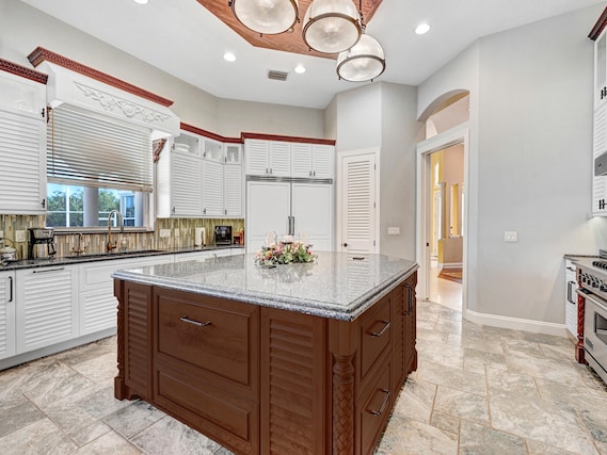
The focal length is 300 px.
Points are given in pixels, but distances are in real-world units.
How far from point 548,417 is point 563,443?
25cm

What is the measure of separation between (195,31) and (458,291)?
18.4 feet

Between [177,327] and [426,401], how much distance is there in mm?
1688

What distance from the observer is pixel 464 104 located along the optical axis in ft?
17.8

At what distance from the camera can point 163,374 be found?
1.78 m

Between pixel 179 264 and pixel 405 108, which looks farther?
pixel 405 108

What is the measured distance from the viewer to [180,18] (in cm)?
323

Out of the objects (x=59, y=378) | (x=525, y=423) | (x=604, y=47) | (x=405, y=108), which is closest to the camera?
(x=525, y=423)

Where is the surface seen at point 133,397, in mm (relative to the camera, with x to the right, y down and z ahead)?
(-1157, 1168, 2075)

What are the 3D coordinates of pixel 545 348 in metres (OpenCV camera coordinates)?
(2.32, 1.17, 2.78)

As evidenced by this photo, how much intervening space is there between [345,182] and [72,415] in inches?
163

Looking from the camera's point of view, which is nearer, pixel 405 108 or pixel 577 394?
pixel 577 394

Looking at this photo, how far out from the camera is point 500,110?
3.40 meters

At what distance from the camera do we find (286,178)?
195 inches

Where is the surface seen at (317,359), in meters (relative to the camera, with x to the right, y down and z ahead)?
(0.06, 0.53, 1.19)

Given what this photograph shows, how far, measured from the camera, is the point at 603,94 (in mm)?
2749

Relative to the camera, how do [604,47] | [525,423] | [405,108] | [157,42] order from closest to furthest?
1. [525,423]
2. [604,47]
3. [157,42]
4. [405,108]

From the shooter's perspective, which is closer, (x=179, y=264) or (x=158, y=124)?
(x=179, y=264)

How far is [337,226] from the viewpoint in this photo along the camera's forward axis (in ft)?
16.3

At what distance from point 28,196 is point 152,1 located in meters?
2.21

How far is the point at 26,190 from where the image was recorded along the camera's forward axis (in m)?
2.80

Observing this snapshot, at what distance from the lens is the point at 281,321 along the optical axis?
50.7 inches

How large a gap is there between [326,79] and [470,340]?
3973 millimetres
